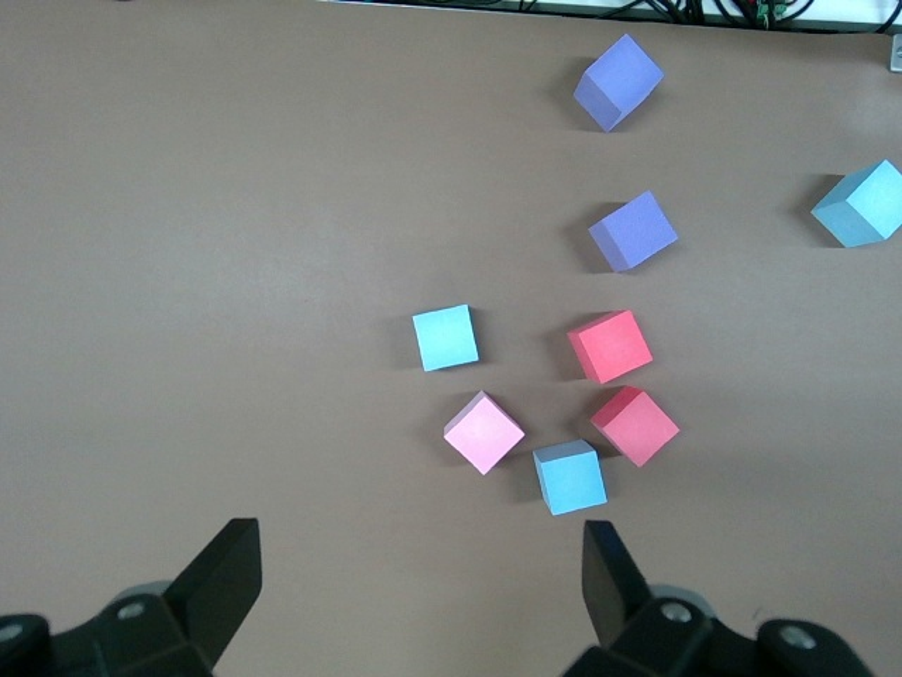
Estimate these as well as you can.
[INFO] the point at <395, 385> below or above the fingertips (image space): above
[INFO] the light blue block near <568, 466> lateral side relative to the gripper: right
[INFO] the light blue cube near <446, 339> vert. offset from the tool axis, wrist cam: 1.2 inches up
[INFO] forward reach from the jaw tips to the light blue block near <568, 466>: 16.3 inches
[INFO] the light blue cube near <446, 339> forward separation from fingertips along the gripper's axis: 16.6 inches
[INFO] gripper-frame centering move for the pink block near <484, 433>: 1.6 inches right, 2.7 inches down
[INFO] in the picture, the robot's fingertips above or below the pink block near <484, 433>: below
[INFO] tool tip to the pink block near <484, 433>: 16.7 inches
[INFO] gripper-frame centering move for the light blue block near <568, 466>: 5.2 inches right, 4.1 inches down
